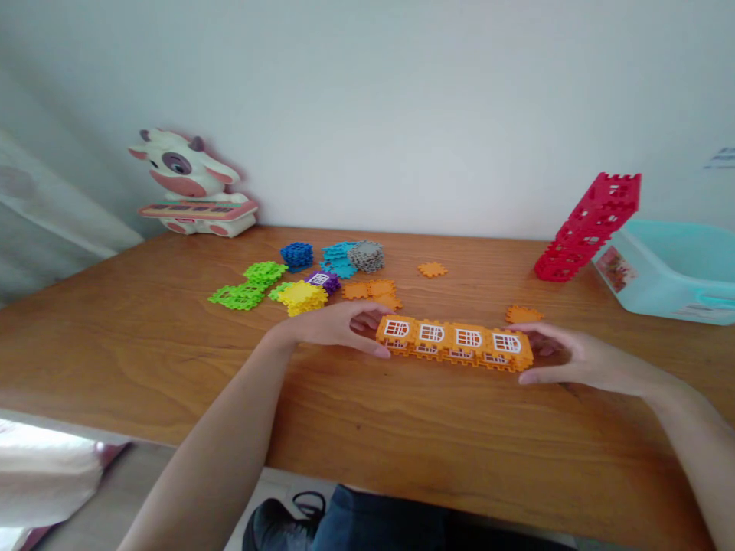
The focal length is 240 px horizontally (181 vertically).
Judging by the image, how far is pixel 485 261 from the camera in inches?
20.27

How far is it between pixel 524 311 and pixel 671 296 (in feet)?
0.663

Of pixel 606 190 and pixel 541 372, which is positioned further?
pixel 606 190

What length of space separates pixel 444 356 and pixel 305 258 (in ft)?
1.237

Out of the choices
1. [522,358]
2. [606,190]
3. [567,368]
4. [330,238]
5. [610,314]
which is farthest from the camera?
[330,238]

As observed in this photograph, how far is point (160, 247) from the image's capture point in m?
0.683

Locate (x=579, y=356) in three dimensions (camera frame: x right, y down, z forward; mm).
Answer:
(233, 118, 247)

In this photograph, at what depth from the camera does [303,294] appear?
38.7cm

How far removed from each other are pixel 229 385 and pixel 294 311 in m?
0.148

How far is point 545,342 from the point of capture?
1.078ft

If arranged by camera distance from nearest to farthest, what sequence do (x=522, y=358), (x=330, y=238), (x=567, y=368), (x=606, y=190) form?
(x=567, y=368) < (x=522, y=358) < (x=606, y=190) < (x=330, y=238)

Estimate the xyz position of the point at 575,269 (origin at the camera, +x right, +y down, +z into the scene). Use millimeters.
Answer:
(389, -16, 413)

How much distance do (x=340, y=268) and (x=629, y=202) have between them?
19.83 inches

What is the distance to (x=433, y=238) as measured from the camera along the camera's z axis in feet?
2.050

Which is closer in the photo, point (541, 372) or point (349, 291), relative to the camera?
point (541, 372)

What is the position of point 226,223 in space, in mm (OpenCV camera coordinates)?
(-362, -178, 638)

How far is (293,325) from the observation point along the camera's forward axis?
29.4 cm

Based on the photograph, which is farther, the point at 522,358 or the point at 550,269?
the point at 550,269

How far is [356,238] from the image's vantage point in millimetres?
663

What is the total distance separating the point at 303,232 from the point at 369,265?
1.045ft

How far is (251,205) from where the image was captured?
0.651 metres

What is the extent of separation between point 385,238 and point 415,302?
29.6 centimetres

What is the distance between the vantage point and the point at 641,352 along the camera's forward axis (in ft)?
1.019
